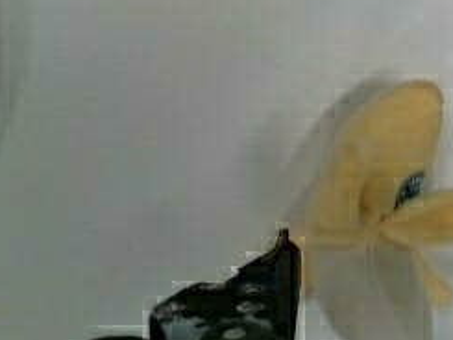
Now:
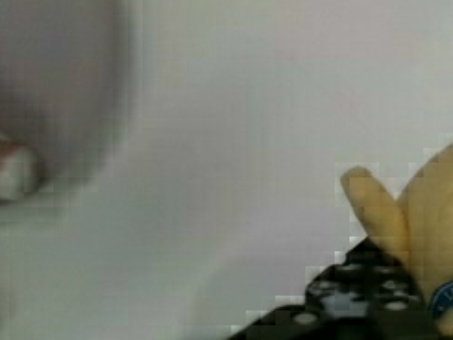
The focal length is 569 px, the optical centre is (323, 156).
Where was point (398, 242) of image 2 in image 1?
moved
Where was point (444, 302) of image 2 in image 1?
moved
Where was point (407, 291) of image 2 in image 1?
on the gripper
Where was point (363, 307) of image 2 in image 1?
on the gripper
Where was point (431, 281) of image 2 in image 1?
moved
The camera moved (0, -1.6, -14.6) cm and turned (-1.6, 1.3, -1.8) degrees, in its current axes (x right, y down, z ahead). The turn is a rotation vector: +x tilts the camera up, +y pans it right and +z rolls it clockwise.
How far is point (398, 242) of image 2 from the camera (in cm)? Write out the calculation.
In image 1: it moved, so can't triangulate
Depth by eye ≈ 16.3 cm
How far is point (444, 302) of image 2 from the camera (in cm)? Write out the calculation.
In image 1: it moved, so can't triangulate
Depth by eye ≈ 14.5 cm
